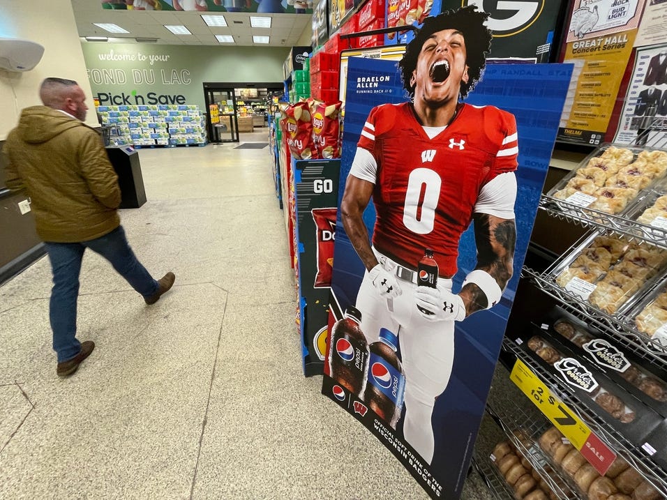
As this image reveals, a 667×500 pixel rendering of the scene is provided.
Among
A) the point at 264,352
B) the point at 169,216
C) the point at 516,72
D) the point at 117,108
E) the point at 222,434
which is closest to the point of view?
the point at 516,72

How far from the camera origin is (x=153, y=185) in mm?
6292

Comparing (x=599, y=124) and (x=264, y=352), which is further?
(x=264, y=352)

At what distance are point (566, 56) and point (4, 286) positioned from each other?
13.9 ft

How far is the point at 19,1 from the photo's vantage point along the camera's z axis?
3213 millimetres

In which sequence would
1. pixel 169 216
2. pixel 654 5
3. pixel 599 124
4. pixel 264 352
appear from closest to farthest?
pixel 654 5
pixel 599 124
pixel 264 352
pixel 169 216

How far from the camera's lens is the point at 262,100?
20.4 meters

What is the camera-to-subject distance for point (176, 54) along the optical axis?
12160mm

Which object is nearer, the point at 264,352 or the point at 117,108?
the point at 264,352

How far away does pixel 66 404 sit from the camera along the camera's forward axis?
171cm

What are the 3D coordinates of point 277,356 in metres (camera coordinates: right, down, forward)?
(-0.36, 0.68, 2.08)

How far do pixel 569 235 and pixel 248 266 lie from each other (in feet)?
8.43

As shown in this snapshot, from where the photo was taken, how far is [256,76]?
1331 cm

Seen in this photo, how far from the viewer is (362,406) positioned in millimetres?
1514

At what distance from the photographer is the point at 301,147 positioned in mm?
1555

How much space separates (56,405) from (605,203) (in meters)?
2.54

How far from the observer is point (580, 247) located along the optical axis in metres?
1.08

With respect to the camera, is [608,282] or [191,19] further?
[191,19]

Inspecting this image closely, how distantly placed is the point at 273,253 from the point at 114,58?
519 inches

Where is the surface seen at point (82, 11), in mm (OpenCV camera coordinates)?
(-6318, -5992, 7955)

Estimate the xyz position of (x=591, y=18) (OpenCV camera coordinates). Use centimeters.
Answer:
(94, -85, 126)

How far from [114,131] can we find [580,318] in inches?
539

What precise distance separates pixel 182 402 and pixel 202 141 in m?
12.8
